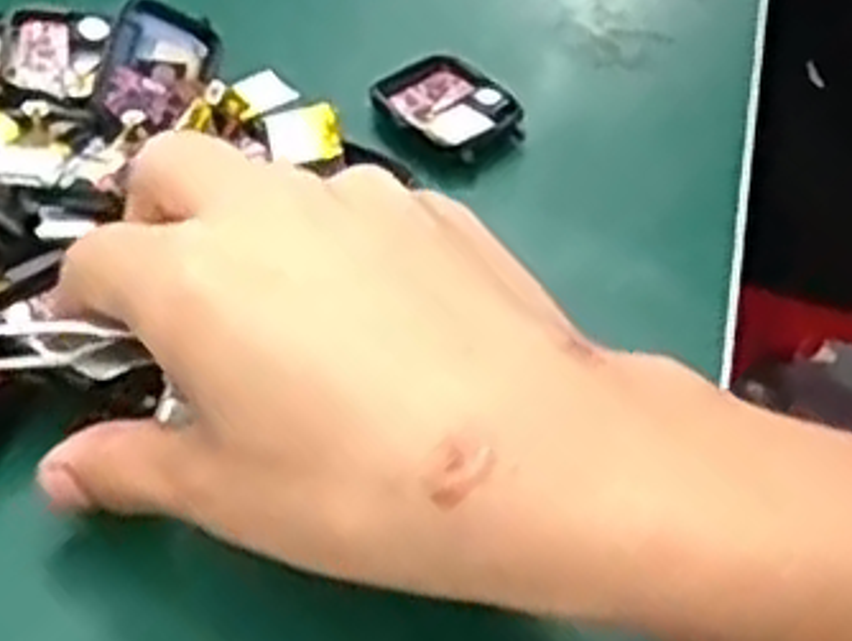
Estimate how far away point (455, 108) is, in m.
0.474
